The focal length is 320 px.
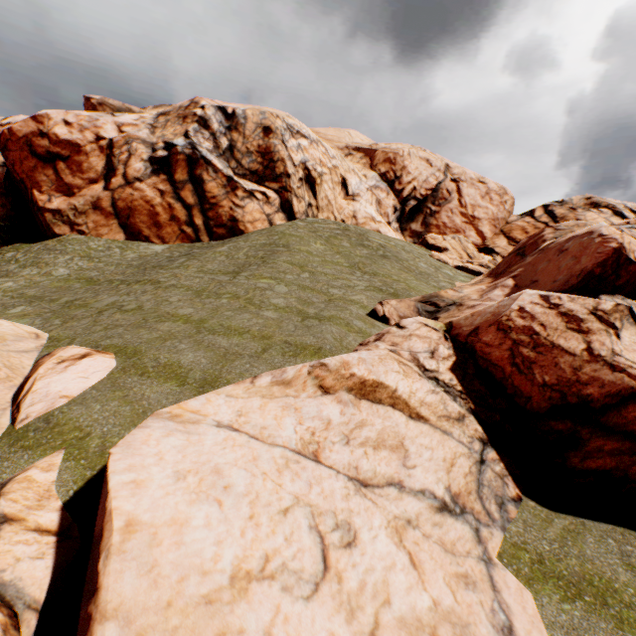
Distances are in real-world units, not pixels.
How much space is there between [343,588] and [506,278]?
13.3 metres

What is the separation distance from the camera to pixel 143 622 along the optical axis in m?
3.57

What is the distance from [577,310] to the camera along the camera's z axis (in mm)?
8773

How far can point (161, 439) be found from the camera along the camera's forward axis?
588cm

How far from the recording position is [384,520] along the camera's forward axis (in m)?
5.99

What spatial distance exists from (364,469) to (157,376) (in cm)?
643

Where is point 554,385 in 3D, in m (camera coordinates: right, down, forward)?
(6.02, 1.71, 8.11)

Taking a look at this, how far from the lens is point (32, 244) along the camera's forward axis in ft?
90.3

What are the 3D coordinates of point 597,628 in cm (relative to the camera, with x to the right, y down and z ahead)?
(456, 506, 518)

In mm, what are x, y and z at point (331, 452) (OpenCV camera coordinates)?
(291, 2923, 6902)

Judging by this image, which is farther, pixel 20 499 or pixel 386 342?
pixel 386 342

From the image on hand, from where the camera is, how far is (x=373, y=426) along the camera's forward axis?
25.4 ft

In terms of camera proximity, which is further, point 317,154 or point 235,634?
point 317,154

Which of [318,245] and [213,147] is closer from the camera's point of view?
[318,245]

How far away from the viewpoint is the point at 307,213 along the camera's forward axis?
115 ft

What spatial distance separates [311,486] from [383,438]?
2280 mm

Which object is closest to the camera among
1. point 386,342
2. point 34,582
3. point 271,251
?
point 34,582

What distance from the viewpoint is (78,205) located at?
27.6 m

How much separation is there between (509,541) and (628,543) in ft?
8.03

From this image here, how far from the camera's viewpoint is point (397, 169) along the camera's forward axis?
48.2 metres

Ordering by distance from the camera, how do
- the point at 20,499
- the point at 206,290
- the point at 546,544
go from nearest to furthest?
the point at 20,499
the point at 546,544
the point at 206,290

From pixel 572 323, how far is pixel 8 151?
41997 millimetres

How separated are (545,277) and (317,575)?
12114 millimetres
